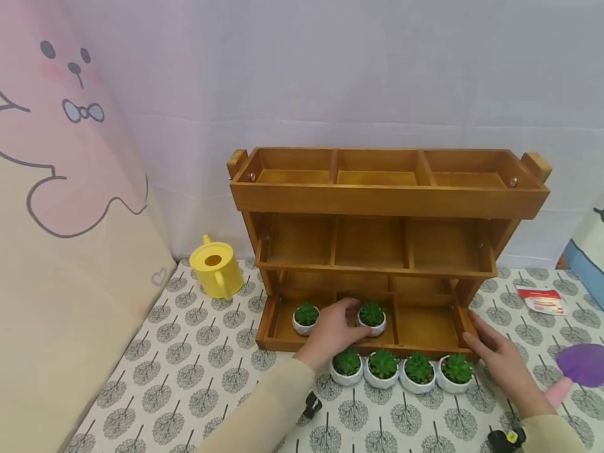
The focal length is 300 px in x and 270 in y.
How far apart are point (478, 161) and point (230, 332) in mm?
592

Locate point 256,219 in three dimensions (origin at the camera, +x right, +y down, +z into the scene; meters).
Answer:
(-0.077, -0.013, 0.520)

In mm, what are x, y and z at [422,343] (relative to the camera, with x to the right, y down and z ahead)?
(228, 244, 551)

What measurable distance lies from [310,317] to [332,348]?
119mm

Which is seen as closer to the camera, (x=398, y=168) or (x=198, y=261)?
(x=398, y=168)

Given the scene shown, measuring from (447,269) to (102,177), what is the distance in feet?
2.080

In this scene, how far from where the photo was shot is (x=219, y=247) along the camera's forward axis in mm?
691

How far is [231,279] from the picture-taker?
2.240 ft

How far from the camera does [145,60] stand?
55.7 cm

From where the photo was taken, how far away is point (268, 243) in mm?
562

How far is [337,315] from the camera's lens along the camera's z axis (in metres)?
0.519

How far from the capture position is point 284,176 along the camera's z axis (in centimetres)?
49.6

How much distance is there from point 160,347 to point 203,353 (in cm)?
9.3

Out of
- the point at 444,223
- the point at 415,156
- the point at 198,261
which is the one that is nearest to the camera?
the point at 415,156

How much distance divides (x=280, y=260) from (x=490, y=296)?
485 millimetres

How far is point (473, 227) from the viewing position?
0.529 meters

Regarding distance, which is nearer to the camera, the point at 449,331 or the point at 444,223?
the point at 444,223

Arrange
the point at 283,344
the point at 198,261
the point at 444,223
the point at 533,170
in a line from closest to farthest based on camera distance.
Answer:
the point at 533,170 < the point at 444,223 < the point at 283,344 < the point at 198,261

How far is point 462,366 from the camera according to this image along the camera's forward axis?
1.591 feet

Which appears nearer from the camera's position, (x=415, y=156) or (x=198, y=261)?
(x=415, y=156)

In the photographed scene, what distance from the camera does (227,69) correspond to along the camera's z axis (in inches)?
21.21

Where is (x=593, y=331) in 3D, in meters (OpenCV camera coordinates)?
(0.583, 0.233, 0.562)

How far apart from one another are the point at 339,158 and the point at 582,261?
0.649 metres
